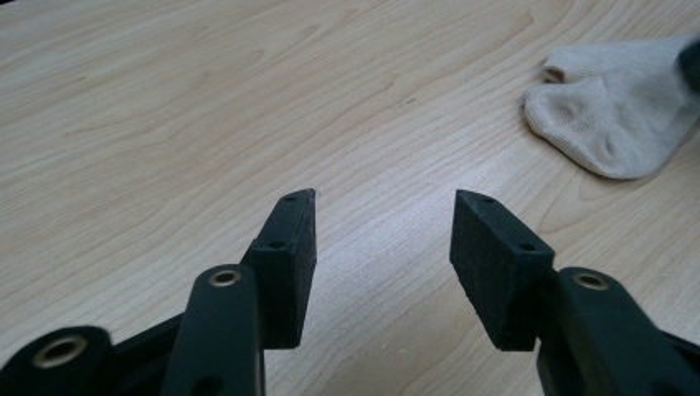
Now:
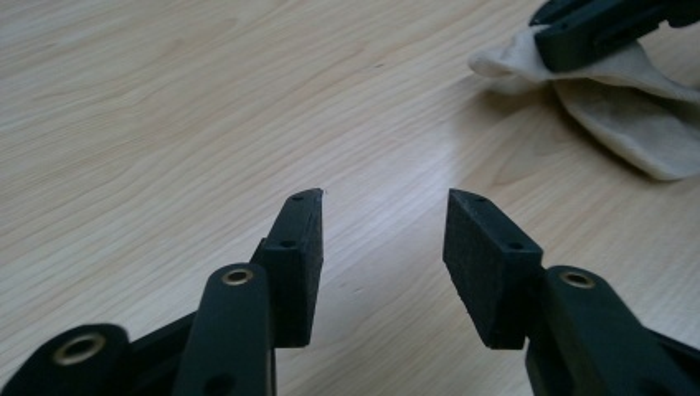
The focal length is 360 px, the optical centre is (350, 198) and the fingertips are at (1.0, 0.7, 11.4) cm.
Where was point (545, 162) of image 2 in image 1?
[592, 208]
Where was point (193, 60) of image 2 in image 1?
[222, 94]
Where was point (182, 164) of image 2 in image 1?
[212, 205]
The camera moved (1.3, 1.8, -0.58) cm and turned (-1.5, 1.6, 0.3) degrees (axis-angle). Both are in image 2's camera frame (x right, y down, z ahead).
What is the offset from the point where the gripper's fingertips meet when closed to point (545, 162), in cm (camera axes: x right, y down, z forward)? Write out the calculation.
In image 1: (592, 208)
Lens distortion: small
Without the rotation = (592, 208) rotated by (1.5, -1.6, -0.3) degrees = (578, 197)
Shift in y = 197 - 162 = 35 px
Pixels from centre = 197 - 198 = -1 px
Depth = (focal length * move down - pixels from centre * move ahead) / shift = (360 * 1.8 - (-1) * (-0.58)) / 35 = (648 - 0.58) / 35 = 647.42 / 35 = 18.5 cm
Right of the camera = (x - centre x) * depth / focal length = (545 - 350) * 18.5 / 360 = 10.0 cm
Down from the camera = (y - centre y) * depth / focal length = (162 - 198) * 18.5 / 360 = -1.9 cm
From the fingertips = (right, down, depth) - fingertips = (10.0, -1.9, 18.5) - (1.0, 0.7, 11.4) = (9.0, -2.6, 7.1) cm
Between the fingers? no
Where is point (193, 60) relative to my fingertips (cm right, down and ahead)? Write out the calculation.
In image 1: (222, 94)
Lens distortion: small
Without the rotation = (222, 94) rotated by (1.5, -1.6, -0.3) degrees = (209, 83)
Shift in y = 83 - 60 = 23 px
Pixels from centre = 83 - 198 = -115 px
Depth = (focal length * move down - pixels from centre * move ahead) / shift = (360 * 1.8 - (-115) * (-0.58)) / 23 = (648 - 66.7) / 23 = 581.3 / 23 = 25.3 cm
Right of the camera = (x - centre x) * depth / focal length = (193 - 350) * 25.3 / 360 = -11.0 cm
Down from the camera = (y - centre y) * depth / focal length = (60 - 198) * 25.3 / 360 = -9.7 cm
From the fingertips = (right, down, depth) - fingertips = (-11.0, -9.7, 25.3) - (1.0, 0.7, 11.4) = (-12.0, -10.4, 13.9) cm
Between the fingers? no
